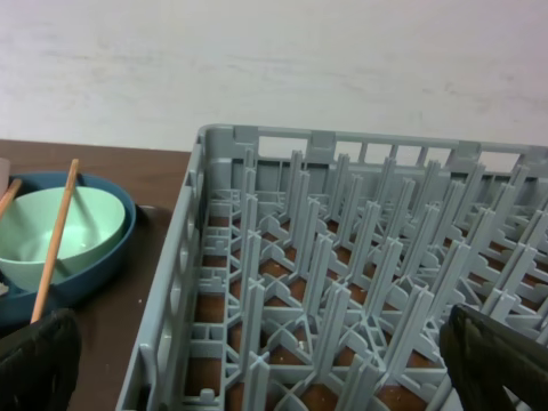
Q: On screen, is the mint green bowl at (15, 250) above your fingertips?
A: Yes.
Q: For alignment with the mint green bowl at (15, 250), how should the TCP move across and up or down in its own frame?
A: Left 22.5 cm, down 11.1 cm.
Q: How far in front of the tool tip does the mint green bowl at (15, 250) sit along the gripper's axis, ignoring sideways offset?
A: 22.1 cm.
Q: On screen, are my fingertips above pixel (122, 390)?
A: Yes.
